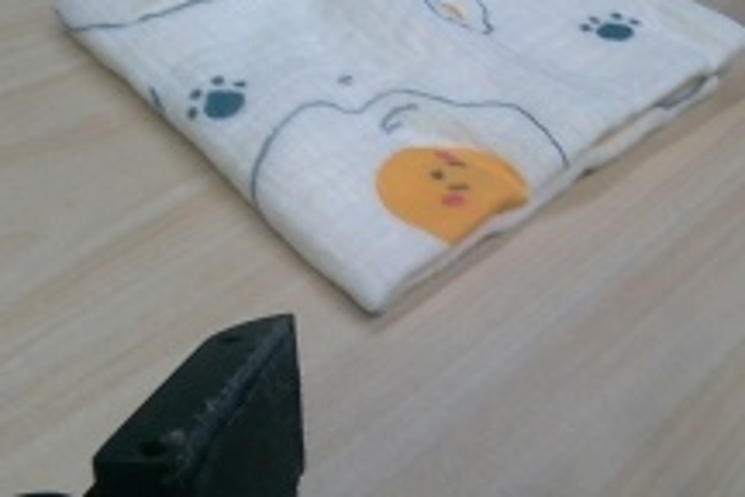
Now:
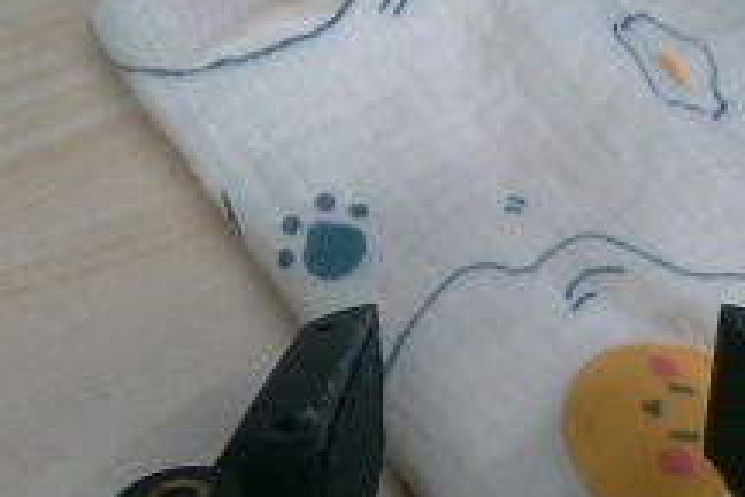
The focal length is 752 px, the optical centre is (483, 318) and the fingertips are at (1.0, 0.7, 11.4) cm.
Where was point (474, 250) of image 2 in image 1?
[317, 96]
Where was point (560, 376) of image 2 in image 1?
[376, 159]
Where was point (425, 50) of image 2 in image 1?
[284, 6]
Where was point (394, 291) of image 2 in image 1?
[263, 117]
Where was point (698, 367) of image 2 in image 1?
[466, 155]
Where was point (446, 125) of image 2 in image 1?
[299, 42]
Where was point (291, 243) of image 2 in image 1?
[195, 104]
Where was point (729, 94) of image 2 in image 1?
[495, 23]
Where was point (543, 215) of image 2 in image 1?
[364, 83]
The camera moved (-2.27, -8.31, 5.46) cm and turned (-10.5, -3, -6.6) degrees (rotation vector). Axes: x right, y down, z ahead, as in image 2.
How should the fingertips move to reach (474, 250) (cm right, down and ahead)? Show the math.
Same point in image 1: (317, 96)
Lens distortion: small
With the camera's turn undone = (317, 96) rotated by (10.5, 3, 6.6) degrees = (383, -78)
Disparity in y = -78 - 250 = -328 px
Pixels from centre = -78 - 318 = -396 px
Depth = (focal length × move down - pixels from centre × move ahead) / disparity = (752 × (-8.31) - (-396) × 5.46) / (-328) = (-6249.12 - (-2162.16)) / (-328) = -4086.96 / (-328) = 12.5 cm
Right of the camera = (x - centre x) × depth / focal length = (474 - 483) × 12.5 / 752 = -0.1 cm
Down from the camera = (y - centre y) × depth / focal length = (250 - 318) × 12.5 / 752 = -1.1 cm
Offset = (right, down, depth) - fingertips = (-0.1, -1.1, 12.5) - (1.0, 0.7, 11.4) = (-1.1, -1.8, 1.1) cm
Between the fingers? no
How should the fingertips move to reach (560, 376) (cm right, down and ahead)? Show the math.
Same point in image 1: (376, 159)
Lens distortion: small
With the camera's turn undone = (376, 159) rotated by (10.5, 3, 6.6) degrees = (439, -1)
Disparity in y = -1 - 376 = -377 px
Pixels from centre = -1 - 318 = -319 px
Depth = (focal length × move down - pixels from centre × move ahead) / disparity = (752 × (-8.31) - (-319) × 5.46) / (-377) = (-6249.12 - (-1741.74)) / (-377) = -4507.38 / (-377) = 12.0 cm
Right of the camera = (x - centre x) × depth / focal length = (560 - 483) × 12.0 / 752 = 1.2 cm
Down from the camera = (y - centre y) × depth / focal length = (376 - 318) × 12.0 / 752 = 0.9 cm
Offset = (right, down, depth) - fingertips = (1.2, 0.9, 12.0) - (1.0, 0.7, 11.4) = (0.2, 0.2, 0.6) cm
Between the fingers? maybe
